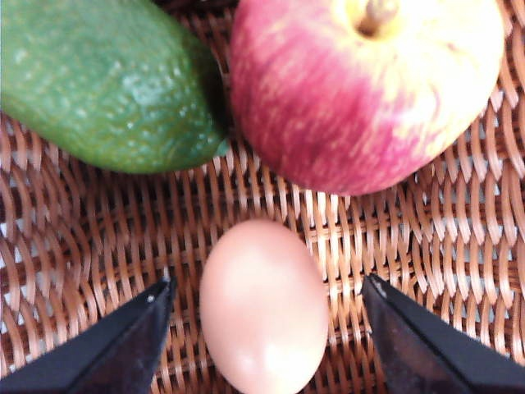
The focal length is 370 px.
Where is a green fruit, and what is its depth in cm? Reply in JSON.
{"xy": [107, 77], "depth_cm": 9.4}
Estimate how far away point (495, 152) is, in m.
0.120
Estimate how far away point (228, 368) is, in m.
0.119
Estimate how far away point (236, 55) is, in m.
0.090
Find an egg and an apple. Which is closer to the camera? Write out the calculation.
Egg: pixel (263, 301), depth ≈ 11.3 cm
Apple: pixel (353, 90), depth ≈ 7.9 cm
Compare the depths: 7.9 < 11.3
Answer: apple
